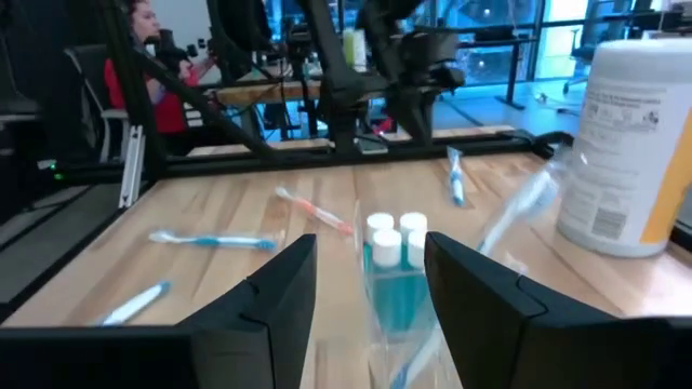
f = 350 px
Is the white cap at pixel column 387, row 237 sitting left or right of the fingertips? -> Right
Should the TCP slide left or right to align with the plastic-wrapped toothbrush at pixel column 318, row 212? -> Left
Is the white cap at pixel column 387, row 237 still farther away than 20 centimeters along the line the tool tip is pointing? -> No
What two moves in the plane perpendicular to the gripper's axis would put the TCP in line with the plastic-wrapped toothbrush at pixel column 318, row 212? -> 4.9 centimeters left; 15.2 centimeters down
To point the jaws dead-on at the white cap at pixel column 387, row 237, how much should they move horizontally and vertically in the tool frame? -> 2.3 centimeters right; 7.4 centimeters down
